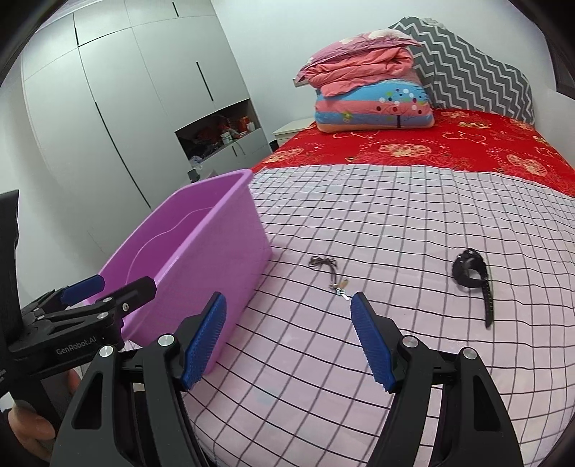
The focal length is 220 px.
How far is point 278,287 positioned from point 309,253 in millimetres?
98

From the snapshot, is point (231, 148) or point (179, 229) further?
point (231, 148)

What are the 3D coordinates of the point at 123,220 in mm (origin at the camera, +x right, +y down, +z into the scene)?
(-1214, -180, 1276)

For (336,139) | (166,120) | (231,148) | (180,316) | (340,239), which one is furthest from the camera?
(231,148)

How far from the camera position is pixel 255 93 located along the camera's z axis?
197.3 cm

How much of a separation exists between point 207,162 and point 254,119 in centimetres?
85.2

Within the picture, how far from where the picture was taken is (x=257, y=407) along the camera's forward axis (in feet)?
0.814

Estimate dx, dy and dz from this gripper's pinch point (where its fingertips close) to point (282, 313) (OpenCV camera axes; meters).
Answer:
(-0.012, 0.079, 0.231)

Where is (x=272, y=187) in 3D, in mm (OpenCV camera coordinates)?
(-60, -201, 754)

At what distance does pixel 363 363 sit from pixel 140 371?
27.8 cm

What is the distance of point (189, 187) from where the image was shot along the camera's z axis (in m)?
0.463

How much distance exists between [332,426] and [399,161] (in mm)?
761

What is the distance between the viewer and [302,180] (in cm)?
73.5

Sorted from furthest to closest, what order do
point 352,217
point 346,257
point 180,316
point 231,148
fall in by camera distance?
point 231,148 → point 352,217 → point 346,257 → point 180,316

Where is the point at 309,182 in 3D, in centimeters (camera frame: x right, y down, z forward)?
(6.7, -20.4, 70.3)

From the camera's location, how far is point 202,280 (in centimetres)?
28.4

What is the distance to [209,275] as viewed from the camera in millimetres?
297

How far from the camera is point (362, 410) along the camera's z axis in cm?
20.6

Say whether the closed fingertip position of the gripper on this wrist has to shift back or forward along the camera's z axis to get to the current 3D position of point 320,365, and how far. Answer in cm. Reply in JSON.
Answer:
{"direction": "forward", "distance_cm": 14.6}

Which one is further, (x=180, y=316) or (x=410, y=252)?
(x=410, y=252)

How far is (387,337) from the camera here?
78mm

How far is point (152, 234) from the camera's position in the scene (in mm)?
423

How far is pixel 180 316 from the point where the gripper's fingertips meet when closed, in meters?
0.194

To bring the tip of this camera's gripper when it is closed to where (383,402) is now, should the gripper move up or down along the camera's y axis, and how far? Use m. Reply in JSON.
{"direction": "down", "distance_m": 0.160}

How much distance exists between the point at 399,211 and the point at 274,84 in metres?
2.090

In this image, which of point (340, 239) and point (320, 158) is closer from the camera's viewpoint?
point (340, 239)

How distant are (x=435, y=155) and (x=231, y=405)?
0.928m
